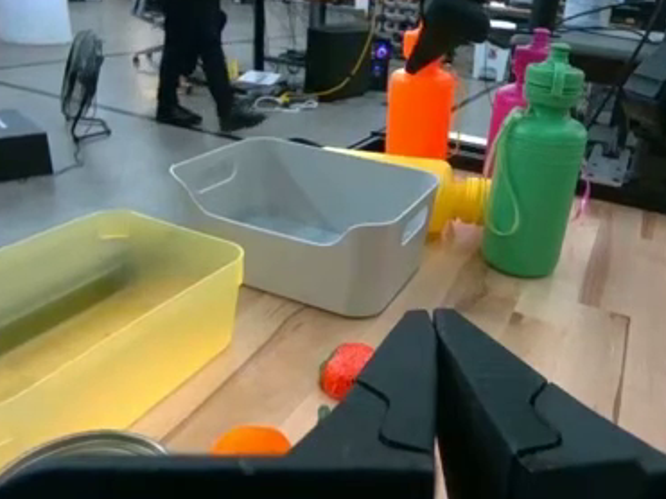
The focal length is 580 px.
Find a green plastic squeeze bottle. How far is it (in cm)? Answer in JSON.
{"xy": [541, 151], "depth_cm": 46.7}
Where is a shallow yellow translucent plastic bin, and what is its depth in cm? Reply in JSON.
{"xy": [26, 349], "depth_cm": 36.2}
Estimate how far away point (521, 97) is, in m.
0.591
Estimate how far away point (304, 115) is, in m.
4.403
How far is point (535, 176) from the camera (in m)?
0.476
